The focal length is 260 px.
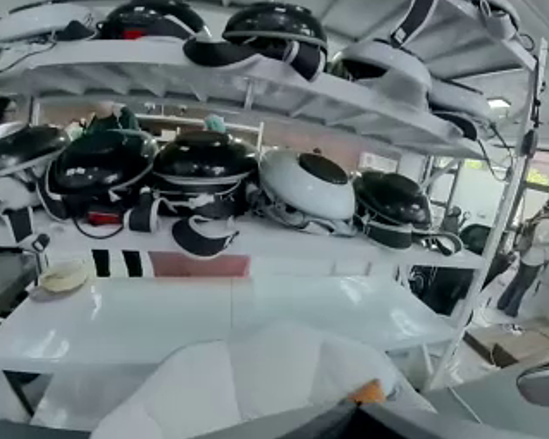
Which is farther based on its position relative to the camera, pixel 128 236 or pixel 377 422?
pixel 128 236

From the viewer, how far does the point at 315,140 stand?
18.243 ft

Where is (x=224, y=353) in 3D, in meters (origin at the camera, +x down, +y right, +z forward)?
(0.329, -0.140, 0.616)

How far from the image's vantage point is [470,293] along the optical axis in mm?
869

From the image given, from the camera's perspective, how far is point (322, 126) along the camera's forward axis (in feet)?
3.904

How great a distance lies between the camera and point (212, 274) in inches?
55.57

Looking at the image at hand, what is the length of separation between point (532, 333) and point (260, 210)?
115.89 inches

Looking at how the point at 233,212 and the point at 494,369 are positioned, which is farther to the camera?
the point at 494,369

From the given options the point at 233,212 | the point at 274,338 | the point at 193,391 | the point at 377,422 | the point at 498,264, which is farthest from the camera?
the point at 498,264

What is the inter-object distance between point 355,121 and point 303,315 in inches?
32.83

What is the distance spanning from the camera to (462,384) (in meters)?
0.937

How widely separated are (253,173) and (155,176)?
302mm

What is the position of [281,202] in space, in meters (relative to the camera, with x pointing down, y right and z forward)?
(-0.050, 0.019, 0.767)

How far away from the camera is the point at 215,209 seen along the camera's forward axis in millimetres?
777

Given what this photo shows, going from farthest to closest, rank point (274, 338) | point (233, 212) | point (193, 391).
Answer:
1. point (233, 212)
2. point (274, 338)
3. point (193, 391)

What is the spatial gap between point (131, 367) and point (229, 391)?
1.135ft

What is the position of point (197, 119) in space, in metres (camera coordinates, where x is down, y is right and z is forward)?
(-1.971, -1.557, 5.330)

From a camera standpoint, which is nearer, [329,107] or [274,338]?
[274,338]

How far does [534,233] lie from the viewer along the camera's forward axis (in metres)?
2.319

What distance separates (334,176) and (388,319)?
0.671 meters

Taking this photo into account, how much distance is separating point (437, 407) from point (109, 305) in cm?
150.5

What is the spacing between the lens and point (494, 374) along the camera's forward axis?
0.976 m

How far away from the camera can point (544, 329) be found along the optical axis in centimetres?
167.1
